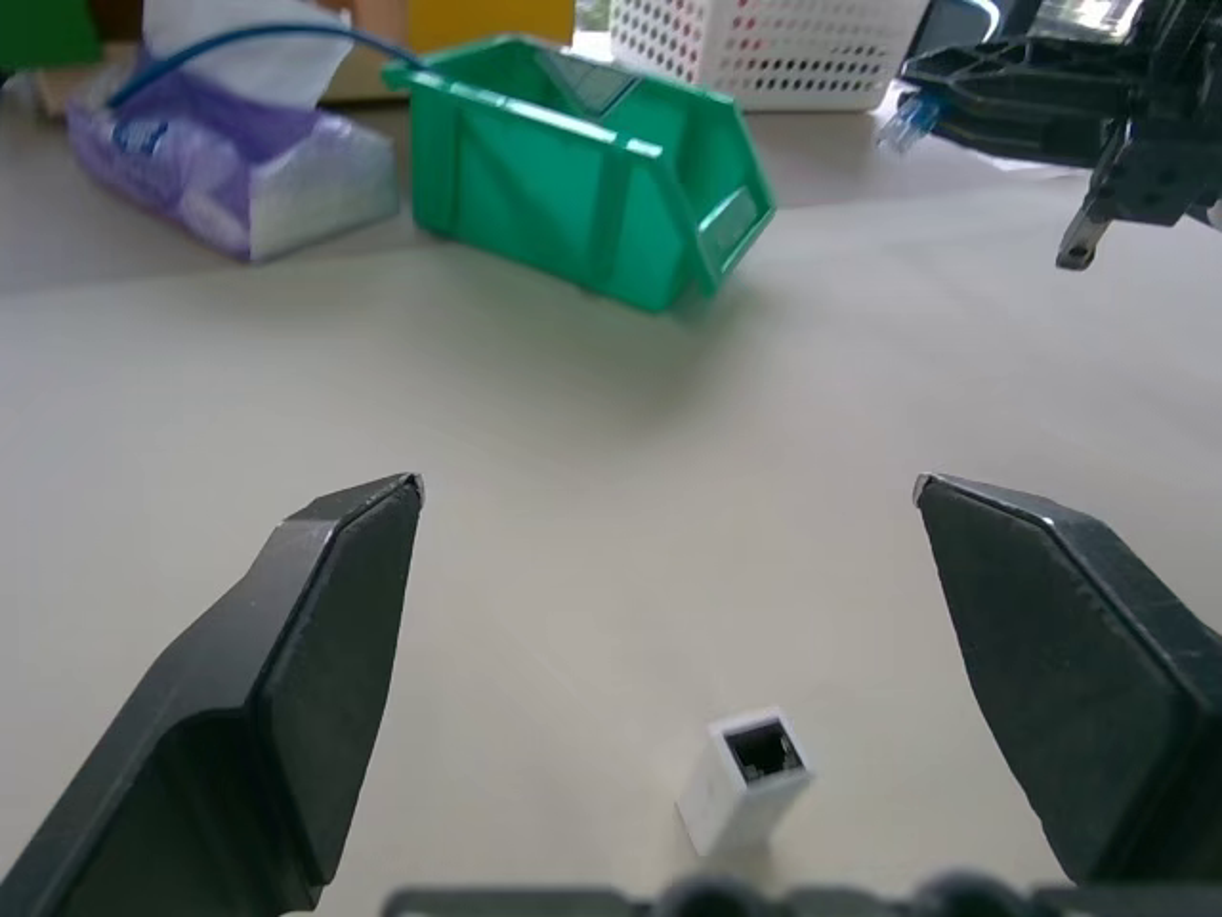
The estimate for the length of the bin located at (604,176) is 7.1 in.
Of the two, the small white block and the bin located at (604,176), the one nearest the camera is the small white block.
